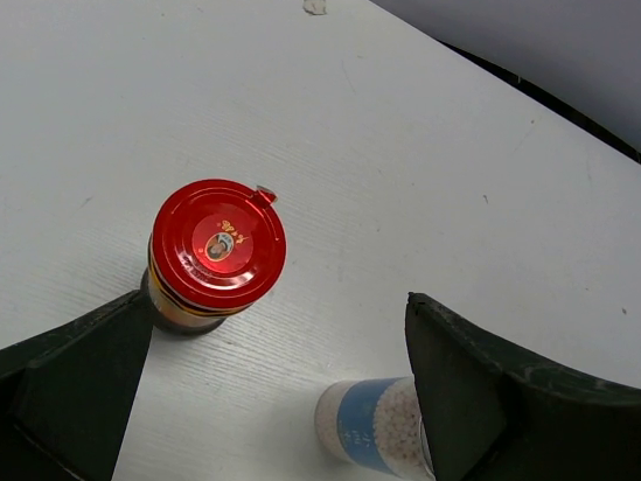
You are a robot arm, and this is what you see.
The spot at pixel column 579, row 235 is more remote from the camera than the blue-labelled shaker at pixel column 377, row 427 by 11 inches.
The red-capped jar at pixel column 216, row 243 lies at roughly 9 inches from the camera.
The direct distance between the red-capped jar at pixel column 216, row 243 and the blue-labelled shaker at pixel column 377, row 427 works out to 6 inches.
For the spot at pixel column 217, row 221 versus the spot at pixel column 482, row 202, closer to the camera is the spot at pixel column 217, row 221.
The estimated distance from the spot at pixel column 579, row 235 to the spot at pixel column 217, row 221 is 18 inches.
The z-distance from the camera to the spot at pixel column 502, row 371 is 3 inches.
